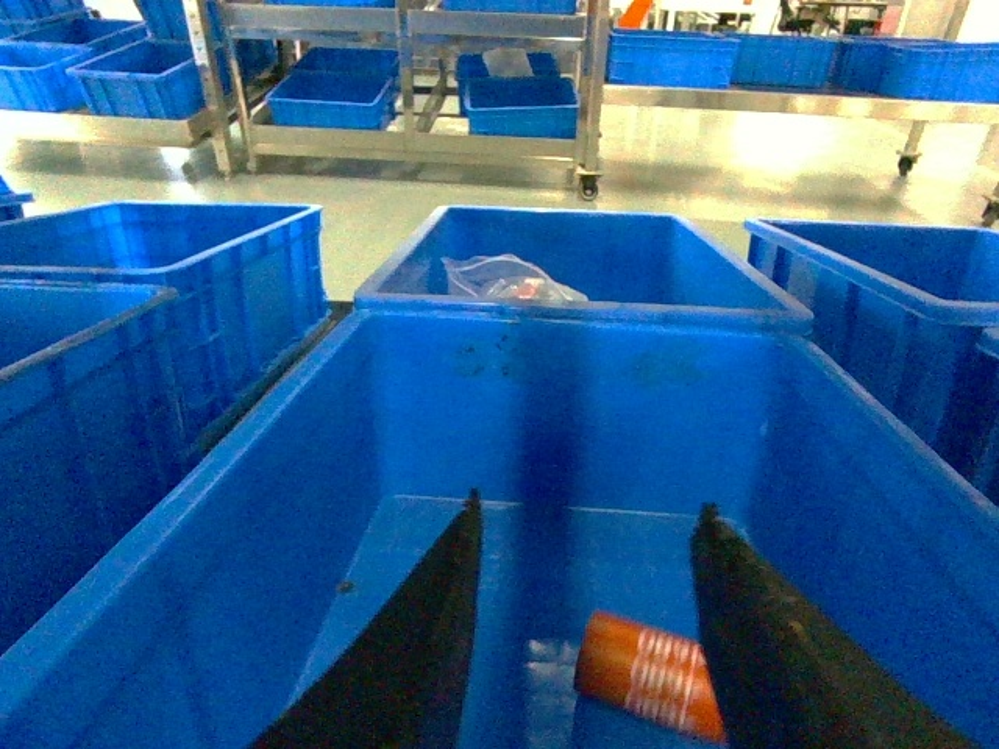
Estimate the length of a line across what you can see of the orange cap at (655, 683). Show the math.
True span ≈ 4.4 cm
Endpoints: (643, 716), (674, 634)
Apparent span = √((674 - 643)² + (716 - 634)²) = 88 px
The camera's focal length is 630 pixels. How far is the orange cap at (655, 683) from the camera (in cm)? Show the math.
Distance from the camera = focal length · true span / apparent span = 630 · 4.4 / 88 = 31.5 cm
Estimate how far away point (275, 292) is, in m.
0.745
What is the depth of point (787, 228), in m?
0.867
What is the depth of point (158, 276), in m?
0.514
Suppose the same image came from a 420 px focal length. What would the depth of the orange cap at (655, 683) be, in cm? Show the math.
Distance from the camera = focal length · true span / apparent span = 420 · 4.4 / 88 = 21.0 cm
